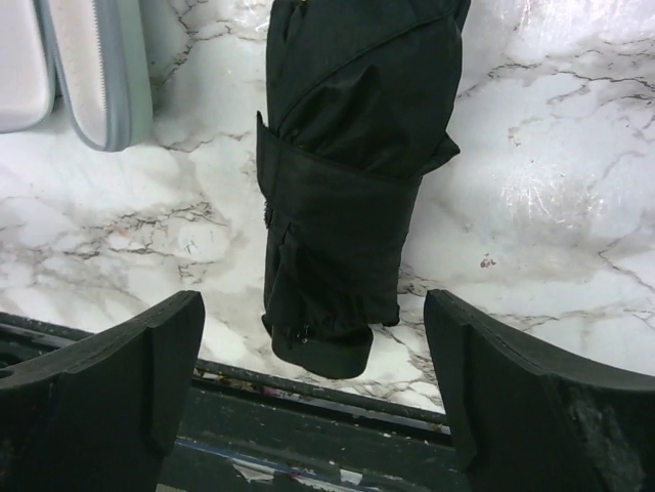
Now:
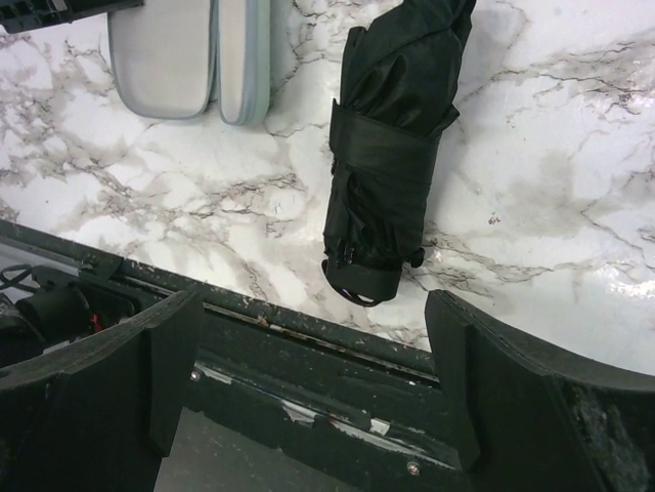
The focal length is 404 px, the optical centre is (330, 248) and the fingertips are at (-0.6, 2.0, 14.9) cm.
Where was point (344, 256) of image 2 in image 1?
[297, 337]
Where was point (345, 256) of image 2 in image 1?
[298, 337]
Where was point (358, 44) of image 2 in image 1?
[292, 35]
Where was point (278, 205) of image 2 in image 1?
[191, 243]
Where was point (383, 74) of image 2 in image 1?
[341, 95]
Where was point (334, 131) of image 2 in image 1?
[263, 166]
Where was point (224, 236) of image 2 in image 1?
[121, 281]
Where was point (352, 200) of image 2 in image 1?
[304, 273]
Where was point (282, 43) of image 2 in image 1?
[161, 7]
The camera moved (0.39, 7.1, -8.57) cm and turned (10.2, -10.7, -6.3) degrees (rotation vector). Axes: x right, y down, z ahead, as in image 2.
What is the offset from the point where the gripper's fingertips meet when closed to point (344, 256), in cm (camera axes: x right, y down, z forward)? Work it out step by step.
Same point in image 1: (297, 337)
Lens distortion: small
With the camera's turn undone = (297, 337) rotated by (-10.2, 10.7, 6.3) degrees = (359, 416)
Parallax in y = 416 - 256 = 160 px
Pixels from centre = 416 - 248 = 168 px
Depth = (focal length * move down - pixels from centre * move ahead) / parallax = (404 * 7.1 - 168 * (-8.57)) / 160 = (2868.4 - (-1439.76)) / 160 = 4308.16 / 160 = 26.9 cm
Right of the camera = (x - centre x) * depth / focal length = (344 - 330) * 26.9 / 404 = 0.9 cm
Down from the camera = (y - centre y) * depth / focal length = (256 - 248) * 26.9 / 404 = 0.5 cm
From the fingertips = (right, down, depth) - fingertips = (0.9, 0.5, 26.9) - (-0.6, 2.0, 14.9) = (1.5, -1.5, 12.0) cm
If I closed now, would that point be between the fingertips? no
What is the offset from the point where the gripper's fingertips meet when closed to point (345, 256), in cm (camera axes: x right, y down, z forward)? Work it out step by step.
Same point in image 1: (298, 337)
Lens distortion: small
With the camera's turn undone = (298, 337) rotated by (-10.2, 10.7, 6.3) degrees = (360, 416)
Parallax in y = 416 - 256 = 160 px
Pixels from centre = 416 - 248 = 168 px
Depth = (focal length * move down - pixels from centre * move ahead) / parallax = (404 * 7.1 - 168 * (-8.57)) / 160 = (2868.4 - (-1439.76)) / 160 = 4308.16 / 160 = 26.9 cm
Right of the camera = (x - centre x) * depth / focal length = (345 - 330) * 26.9 / 404 = 1.0 cm
Down from the camera = (y - centre y) * depth / focal length = (256 - 248) * 26.9 / 404 = 0.5 cm
From the fingertips = (right, down, depth) - fingertips = (1.0, 0.5, 26.9) - (-0.6, 2.0, 14.9) = (1.6, -1.5, 12.0) cm
If I closed now, would that point be between the fingertips? no
